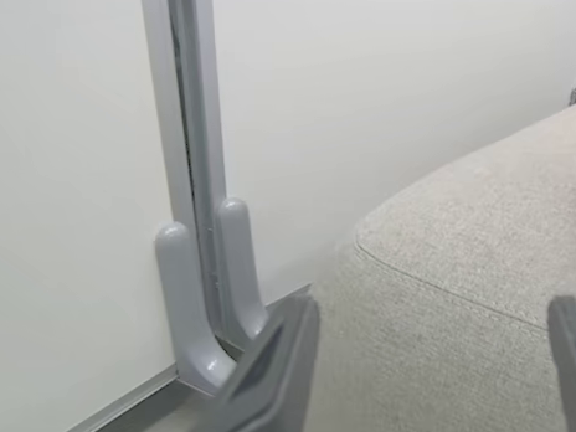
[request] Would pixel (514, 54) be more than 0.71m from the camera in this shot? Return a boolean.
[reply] true
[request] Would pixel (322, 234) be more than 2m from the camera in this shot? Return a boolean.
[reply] false
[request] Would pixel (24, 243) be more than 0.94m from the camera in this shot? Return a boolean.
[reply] false
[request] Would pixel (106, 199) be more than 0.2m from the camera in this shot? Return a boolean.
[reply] true
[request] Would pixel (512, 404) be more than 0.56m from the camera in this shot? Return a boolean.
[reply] false
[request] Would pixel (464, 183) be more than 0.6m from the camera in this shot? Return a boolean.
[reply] false
